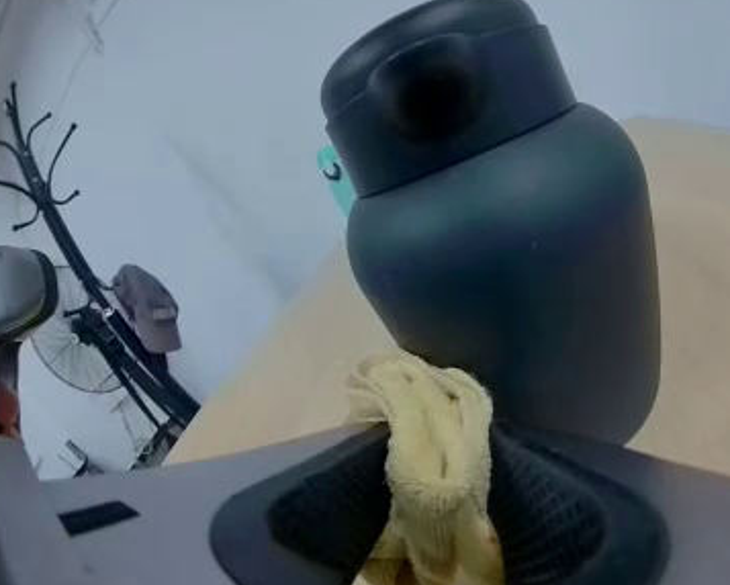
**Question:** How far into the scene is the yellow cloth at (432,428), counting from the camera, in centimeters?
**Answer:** Approx. 9.7 centimeters.

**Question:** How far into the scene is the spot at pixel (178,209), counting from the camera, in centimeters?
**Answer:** Approx. 132.7 centimeters.

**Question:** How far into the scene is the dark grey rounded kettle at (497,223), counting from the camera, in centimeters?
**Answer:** Approx. 7.6 centimeters.

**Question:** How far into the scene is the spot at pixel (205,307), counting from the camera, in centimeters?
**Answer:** Approx. 160.0 centimeters.

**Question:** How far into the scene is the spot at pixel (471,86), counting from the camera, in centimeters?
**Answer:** Approx. 6.9 centimeters.

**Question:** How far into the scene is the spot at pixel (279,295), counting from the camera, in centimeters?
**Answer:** Approx. 139.1 centimeters.

